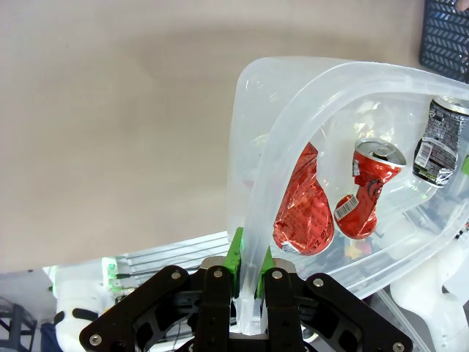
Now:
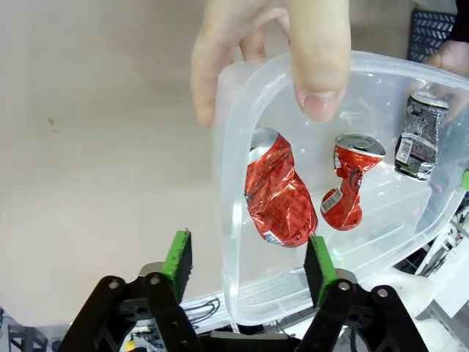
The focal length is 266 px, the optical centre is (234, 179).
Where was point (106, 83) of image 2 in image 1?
out of view
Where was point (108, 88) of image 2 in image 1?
out of view
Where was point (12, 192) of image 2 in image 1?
out of view
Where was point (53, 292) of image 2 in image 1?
[18, 216]
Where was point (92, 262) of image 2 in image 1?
[67, 169]
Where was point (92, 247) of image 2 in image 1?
[69, 143]
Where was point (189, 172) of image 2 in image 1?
[199, 44]
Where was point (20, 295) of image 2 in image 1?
out of view
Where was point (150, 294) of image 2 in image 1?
on the gripper
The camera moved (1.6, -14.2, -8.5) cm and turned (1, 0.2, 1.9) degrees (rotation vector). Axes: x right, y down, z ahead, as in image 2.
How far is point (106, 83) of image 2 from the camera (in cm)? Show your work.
Match in image 1: out of view, so can't triangulate
Estimated depth ≈ 26.8 cm
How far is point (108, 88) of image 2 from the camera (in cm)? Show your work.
Match in image 1: out of view, so can't triangulate
Estimated depth ≈ 27.2 cm
